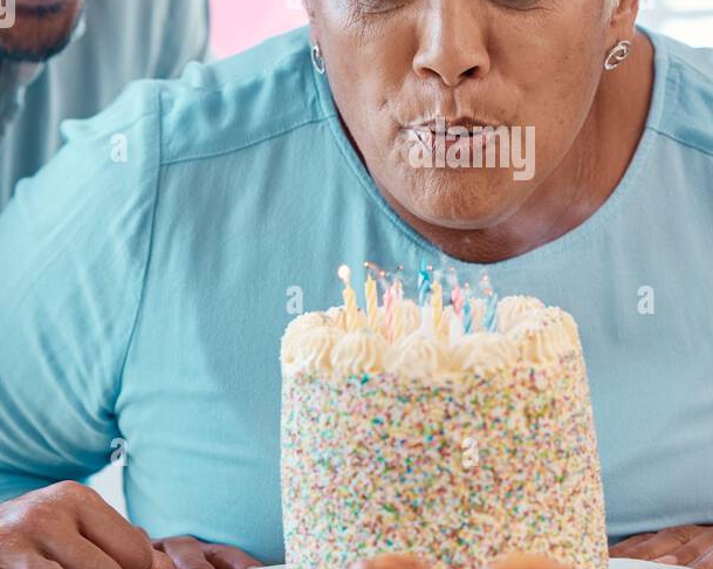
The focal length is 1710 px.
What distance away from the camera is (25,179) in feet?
5.91

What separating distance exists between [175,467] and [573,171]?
0.46 meters

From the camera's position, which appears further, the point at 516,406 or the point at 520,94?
the point at 520,94

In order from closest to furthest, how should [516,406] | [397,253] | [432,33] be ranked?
[516,406] → [432,33] → [397,253]

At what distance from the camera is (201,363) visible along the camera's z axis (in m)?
1.59

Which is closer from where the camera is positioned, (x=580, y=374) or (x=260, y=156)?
(x=580, y=374)

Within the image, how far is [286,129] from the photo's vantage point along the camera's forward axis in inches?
64.6

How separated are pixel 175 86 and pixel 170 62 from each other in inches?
24.9

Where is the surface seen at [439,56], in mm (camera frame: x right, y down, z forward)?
(65, -178, 1336)

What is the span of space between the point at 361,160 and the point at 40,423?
40cm

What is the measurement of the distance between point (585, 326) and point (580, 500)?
416 mm

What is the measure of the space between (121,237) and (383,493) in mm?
584

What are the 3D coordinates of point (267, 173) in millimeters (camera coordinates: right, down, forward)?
(-84, -105, 1626)

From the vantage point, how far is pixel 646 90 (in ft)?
5.42

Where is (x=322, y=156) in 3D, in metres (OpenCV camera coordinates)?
(-0.03, -0.12, 1.61)

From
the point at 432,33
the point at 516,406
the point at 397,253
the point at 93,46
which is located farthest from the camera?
the point at 93,46

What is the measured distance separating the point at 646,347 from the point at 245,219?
15.5 inches

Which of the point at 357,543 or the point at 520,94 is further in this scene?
the point at 520,94

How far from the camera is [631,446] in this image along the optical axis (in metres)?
1.52

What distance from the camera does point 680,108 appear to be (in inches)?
64.7

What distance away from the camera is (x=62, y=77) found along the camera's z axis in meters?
2.21

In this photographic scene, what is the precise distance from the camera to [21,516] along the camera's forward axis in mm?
1273

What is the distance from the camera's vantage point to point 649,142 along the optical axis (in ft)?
5.27
